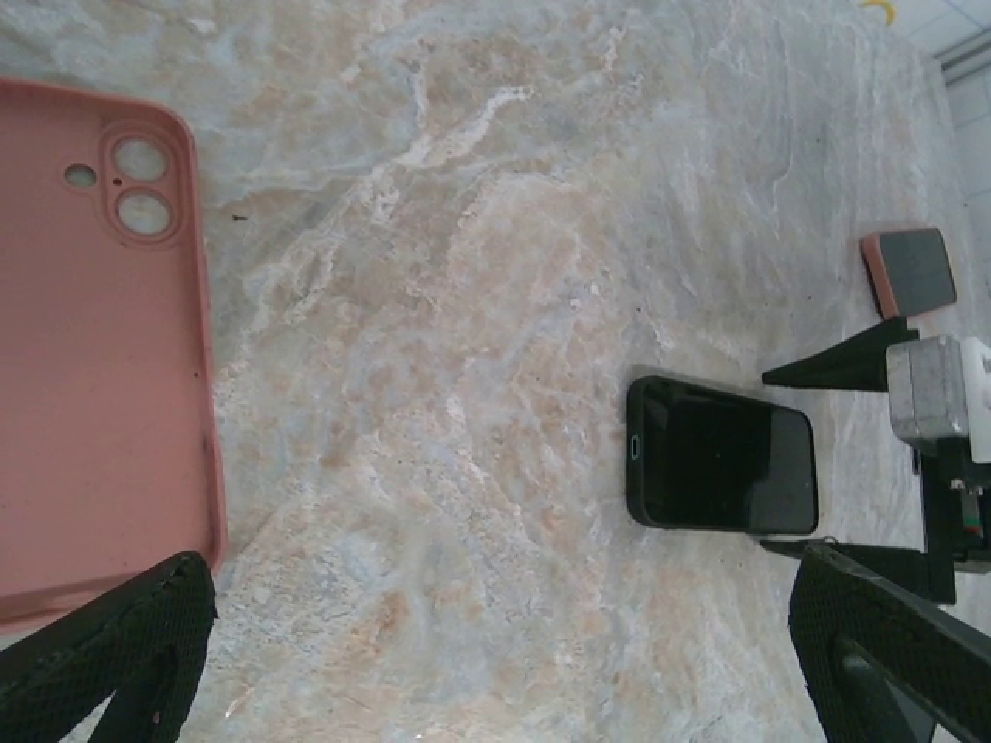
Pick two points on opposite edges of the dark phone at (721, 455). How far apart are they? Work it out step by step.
Real span ≈ 7.4 cm
Opposite edges: (716, 529), (727, 392)
Apparent span = √((727 - 716)² + (529 - 392)²) = 137 px
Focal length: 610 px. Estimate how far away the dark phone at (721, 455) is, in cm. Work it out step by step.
Depth = focal length · real span / apparent span = 610 · 7.4 / 137 = 32.9 cm
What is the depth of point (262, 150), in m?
0.216
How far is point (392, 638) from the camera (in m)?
0.214
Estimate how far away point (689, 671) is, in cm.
29.3
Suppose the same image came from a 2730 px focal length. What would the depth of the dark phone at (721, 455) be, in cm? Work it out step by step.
Depth = focal length · real span / apparent span = 2730 · 7.4 / 137 = 147.5 cm
